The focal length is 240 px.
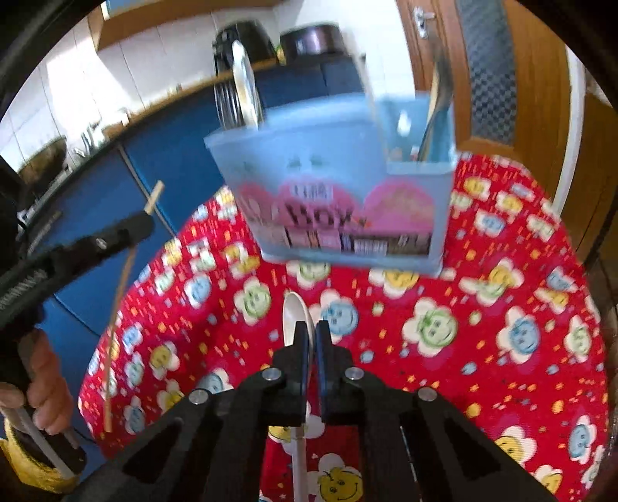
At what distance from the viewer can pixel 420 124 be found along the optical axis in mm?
143

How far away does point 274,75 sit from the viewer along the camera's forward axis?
61.4 centimetres

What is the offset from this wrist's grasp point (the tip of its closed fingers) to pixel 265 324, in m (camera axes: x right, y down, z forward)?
(-0.038, 0.010, 0.060)

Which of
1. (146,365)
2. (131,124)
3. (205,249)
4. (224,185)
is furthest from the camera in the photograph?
(224,185)

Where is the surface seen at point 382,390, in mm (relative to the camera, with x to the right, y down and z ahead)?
(25, 41, 70)

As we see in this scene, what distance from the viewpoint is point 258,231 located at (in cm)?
22.8

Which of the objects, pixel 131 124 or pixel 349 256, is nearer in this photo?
pixel 349 256

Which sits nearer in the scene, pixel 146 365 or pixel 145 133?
pixel 146 365

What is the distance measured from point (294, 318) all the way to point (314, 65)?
3.414 feet

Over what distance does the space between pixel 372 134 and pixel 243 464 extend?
5.96 inches

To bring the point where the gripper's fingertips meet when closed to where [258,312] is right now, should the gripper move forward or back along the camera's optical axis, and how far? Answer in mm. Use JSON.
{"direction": "forward", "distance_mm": 69}

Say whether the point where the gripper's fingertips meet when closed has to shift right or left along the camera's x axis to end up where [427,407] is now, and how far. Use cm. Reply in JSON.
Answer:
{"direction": "right", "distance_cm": 3.7}

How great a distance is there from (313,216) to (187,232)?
276 mm

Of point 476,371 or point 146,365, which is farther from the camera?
point 146,365

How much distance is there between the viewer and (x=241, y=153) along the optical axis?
16.0cm

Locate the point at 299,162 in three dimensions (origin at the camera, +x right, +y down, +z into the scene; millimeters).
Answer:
(-7, -70, 147)

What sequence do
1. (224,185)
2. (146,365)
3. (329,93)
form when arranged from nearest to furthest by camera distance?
(146,365) → (224,185) → (329,93)

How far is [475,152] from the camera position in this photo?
3.034 feet

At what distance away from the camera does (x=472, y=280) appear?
156 mm

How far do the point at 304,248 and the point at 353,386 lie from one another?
155 mm

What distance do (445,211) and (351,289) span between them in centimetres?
9.4

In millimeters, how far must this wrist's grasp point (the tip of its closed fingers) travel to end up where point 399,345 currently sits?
68

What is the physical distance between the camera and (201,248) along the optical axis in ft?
1.012

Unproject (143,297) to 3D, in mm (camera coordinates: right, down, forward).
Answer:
(-225, 39, 262)

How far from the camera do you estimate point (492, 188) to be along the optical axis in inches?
9.34

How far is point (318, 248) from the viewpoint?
8.19 inches

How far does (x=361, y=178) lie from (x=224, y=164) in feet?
0.379
